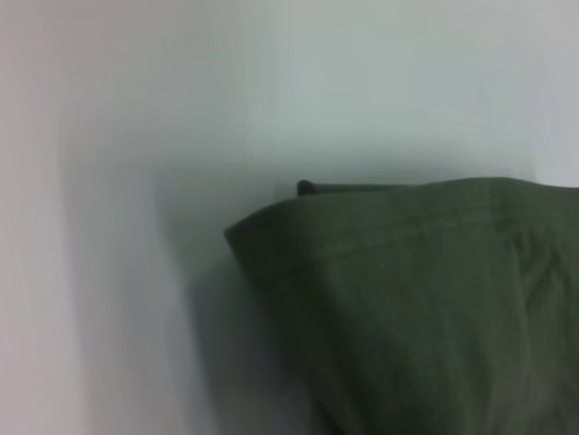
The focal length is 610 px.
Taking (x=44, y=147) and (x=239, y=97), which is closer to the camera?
(x=44, y=147)

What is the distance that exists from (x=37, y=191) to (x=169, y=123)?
0.163 feet

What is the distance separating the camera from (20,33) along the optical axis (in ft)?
0.532

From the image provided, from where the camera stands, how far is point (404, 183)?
0.932 feet

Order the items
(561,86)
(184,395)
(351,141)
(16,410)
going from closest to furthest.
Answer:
(16,410) → (184,395) → (351,141) → (561,86)

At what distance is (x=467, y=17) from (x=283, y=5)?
6.46 inches

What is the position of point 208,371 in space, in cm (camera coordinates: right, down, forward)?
(-2.5, 4.8, 18.8)

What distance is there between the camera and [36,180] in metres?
0.159

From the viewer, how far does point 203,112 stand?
0.204m

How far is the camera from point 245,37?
0.735 ft

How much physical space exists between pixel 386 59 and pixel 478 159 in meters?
0.092

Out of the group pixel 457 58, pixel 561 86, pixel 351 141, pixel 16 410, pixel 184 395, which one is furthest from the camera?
pixel 561 86

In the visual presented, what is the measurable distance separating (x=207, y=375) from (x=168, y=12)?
0.117 m

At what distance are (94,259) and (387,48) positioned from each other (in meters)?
0.185

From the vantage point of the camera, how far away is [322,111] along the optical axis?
24.9 centimetres

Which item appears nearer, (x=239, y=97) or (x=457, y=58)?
(x=239, y=97)

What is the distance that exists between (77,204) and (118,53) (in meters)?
0.049

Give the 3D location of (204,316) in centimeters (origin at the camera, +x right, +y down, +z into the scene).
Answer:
(-2.7, 3.1, 19.0)

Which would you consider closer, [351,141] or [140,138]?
[140,138]

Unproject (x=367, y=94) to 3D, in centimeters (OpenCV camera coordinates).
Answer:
(3.5, -5.5, 27.4)

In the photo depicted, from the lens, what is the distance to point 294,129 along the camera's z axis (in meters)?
0.235

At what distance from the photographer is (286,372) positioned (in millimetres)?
211

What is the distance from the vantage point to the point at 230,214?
205mm
